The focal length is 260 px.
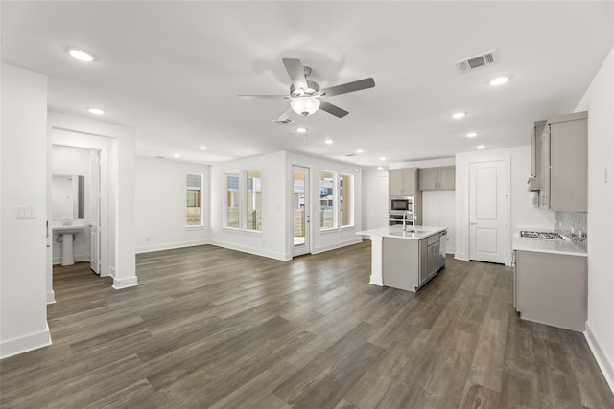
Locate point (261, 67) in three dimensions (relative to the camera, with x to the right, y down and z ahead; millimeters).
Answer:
(-407, -1227, 2355)

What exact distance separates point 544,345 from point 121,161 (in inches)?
232

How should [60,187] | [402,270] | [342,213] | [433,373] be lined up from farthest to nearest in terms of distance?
[342,213]
[60,187]
[402,270]
[433,373]

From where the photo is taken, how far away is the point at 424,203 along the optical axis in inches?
298

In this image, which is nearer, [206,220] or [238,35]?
[238,35]

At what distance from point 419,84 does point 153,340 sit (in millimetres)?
3767

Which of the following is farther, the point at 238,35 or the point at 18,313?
the point at 18,313

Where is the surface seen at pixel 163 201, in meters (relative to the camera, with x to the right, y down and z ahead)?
(-4.16, -0.08, 7.63)

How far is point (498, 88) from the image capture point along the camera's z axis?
2.81m

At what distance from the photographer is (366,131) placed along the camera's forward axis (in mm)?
4531

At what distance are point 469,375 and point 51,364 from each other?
351 centimetres

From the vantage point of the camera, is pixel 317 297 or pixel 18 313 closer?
pixel 18 313

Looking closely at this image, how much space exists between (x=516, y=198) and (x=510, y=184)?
12.9 inches

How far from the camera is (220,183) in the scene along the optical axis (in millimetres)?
8234

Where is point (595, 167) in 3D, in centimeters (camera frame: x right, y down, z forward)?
(268, -35, 245)

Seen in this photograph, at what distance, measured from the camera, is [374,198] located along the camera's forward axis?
9.61 m

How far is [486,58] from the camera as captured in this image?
221 centimetres

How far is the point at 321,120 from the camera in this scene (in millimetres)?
3947

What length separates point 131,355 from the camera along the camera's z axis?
2.39m

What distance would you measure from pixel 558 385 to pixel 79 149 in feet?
27.2

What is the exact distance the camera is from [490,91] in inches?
113

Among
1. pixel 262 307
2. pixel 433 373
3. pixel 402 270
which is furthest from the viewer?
pixel 402 270

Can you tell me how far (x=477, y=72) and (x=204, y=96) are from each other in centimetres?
282
